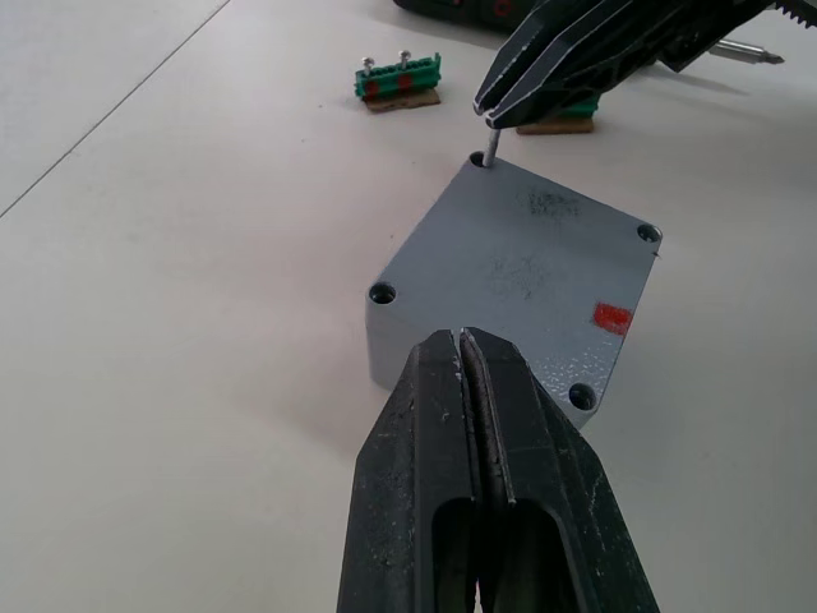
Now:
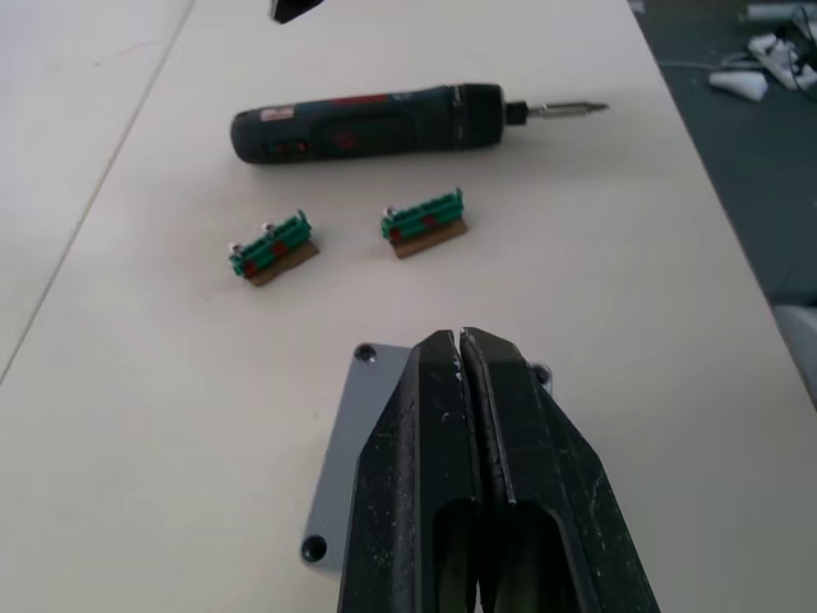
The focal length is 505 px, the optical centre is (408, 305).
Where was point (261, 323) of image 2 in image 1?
[365, 145]
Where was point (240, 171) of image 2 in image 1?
[387, 9]
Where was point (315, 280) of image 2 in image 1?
[429, 125]
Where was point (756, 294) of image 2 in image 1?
out of view
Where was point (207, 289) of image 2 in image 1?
[323, 100]
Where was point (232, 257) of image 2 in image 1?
[360, 72]
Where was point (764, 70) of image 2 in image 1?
out of view
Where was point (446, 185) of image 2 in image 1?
hidden
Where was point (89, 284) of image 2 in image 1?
[216, 63]
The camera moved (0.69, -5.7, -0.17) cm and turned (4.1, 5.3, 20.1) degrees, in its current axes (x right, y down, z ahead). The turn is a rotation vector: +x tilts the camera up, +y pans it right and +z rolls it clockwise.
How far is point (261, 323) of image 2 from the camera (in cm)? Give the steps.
In image 1: (365, 145)
Lens distortion: small
With the camera's turn undone = (365, 145) rotated by (-4.1, -5.3, -20.1) degrees = (273, 213)
Disparity in y = 213 − 323 = -110 px
Pixels from centre = 213 − 305 = -92 px
Depth = (focal length × move down − pixels from centre × move ahead) / disparity = (505 × (-5.7) − (-92) × (-0.17)) / (-110) = (-2878.5 − 15.64) / (-110) = -2894.14 / (-110) = 26.3 cm
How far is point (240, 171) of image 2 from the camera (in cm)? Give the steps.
In image 1: (387, 9)
Lens distortion: small
With the camera's turn undone = (387, 9) rotated by (-4.1, -5.3, -20.1) degrees = (250, 83)
Disparity in y = 83 − 171 = -88 px
Pixels from centre = 83 − 305 = -222 px
Depth = (focal length × move down − pixels from centre × move ahead) / disparity = (505 × (-5.7) − (-222) × (-0.17)) / (-88) = (-2878.5 − 37.74) / (-88) = -2916.24 / (-88) = 33.1 cm
